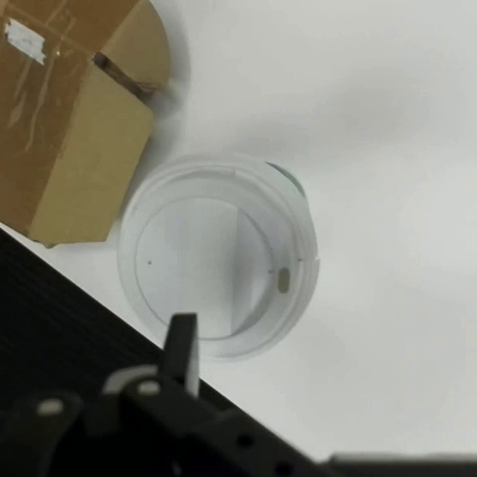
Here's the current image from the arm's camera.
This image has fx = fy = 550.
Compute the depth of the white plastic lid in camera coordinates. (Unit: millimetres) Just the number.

233

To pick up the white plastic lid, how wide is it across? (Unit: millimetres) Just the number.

85

